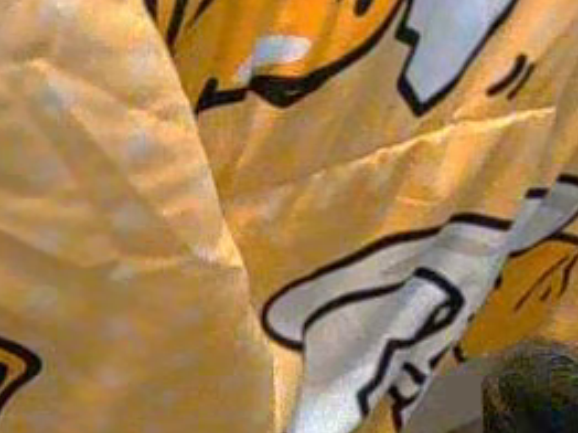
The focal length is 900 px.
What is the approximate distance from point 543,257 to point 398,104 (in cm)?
24.3

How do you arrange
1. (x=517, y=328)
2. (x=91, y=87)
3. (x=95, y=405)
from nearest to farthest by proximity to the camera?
1. (x=91, y=87)
2. (x=95, y=405)
3. (x=517, y=328)

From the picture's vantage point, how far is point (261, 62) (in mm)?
359

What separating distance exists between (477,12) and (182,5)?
164 millimetres

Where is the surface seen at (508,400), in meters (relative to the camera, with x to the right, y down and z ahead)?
(0.024, 0.020, 0.103)

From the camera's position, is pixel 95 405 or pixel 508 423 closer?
pixel 508 423

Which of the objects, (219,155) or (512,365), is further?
(219,155)

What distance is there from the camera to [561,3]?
453 millimetres

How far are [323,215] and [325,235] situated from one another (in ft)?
0.041

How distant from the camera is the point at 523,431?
100mm

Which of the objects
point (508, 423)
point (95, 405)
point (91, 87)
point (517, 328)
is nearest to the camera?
point (508, 423)

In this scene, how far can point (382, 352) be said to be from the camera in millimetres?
497

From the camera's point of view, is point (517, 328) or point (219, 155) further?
point (517, 328)

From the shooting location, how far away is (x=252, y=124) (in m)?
0.370

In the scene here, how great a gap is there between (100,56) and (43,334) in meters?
0.107

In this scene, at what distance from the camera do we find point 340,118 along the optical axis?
0.400 meters

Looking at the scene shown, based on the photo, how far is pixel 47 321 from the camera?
30.7 cm

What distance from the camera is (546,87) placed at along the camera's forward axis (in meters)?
0.466

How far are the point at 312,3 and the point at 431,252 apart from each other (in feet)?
0.552

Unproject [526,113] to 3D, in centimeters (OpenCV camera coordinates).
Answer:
(11.1, -4.8, 46.8)

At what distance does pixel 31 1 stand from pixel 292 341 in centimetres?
26.9

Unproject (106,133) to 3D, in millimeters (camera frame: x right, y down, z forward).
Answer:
(-55, -25, 271)

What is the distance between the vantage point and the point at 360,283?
47.1 cm
